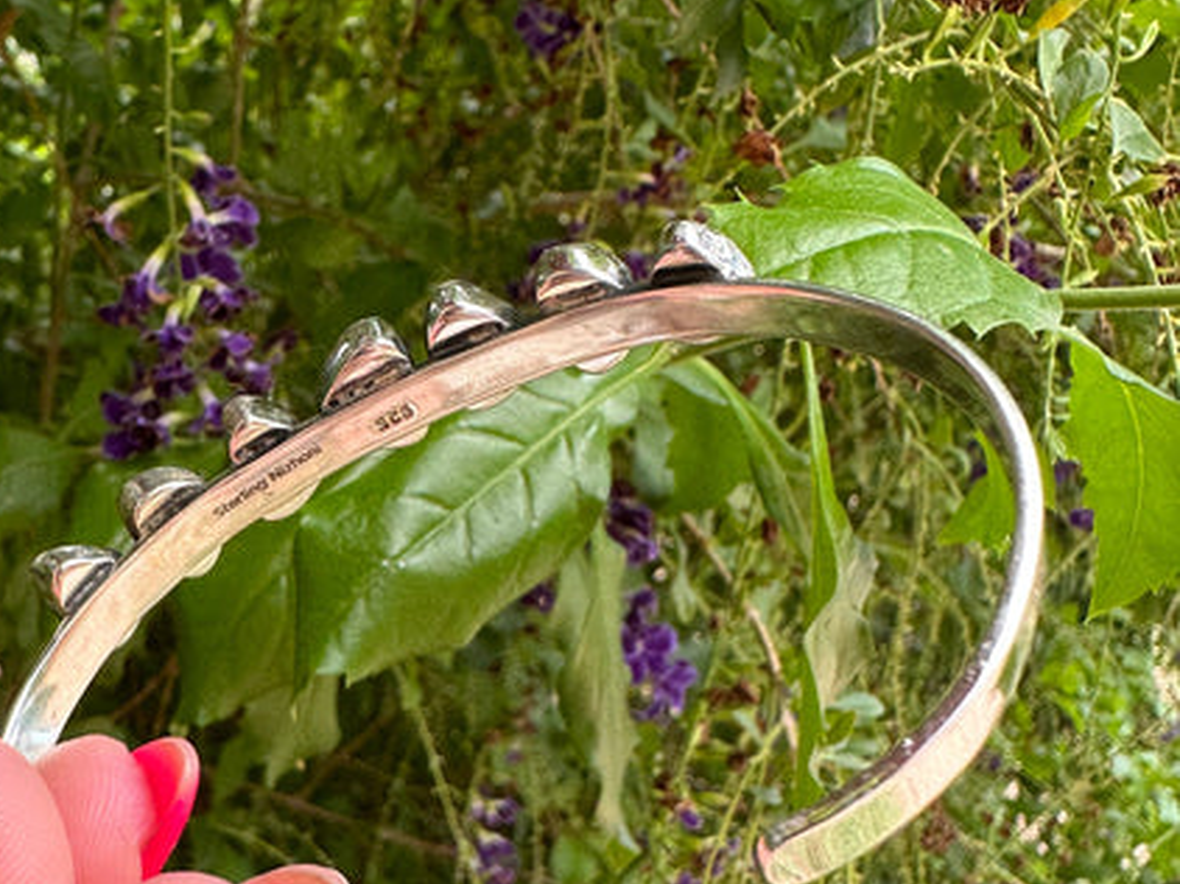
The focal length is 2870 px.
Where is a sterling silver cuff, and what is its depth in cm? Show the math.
Location: (473, 381)
Endpoints: (54, 591), (1027, 440)
Size in the image = sqrt((1027 - 54)**2 + (591 - 440)**2) = 985 px
Physical size ~ 6.5 cm
Distance = focal length * physical size / size in the image = 2870 * 6.5 / 985 = 18.9 cm
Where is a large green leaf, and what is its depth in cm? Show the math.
Location: (409, 544)
Endpoints: (185, 678), (655, 359)
Size in the image = sqrt((655 - 185)**2 + (678 - 359)**2) = 568 px
Physical size ~ 4.7 cm
Distance = focal length * physical size / size in the image = 2870 * 4.7 / 568 = 23.7 cm
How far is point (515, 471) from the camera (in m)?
0.242
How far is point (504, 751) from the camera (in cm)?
32.0
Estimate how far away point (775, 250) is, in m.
0.207
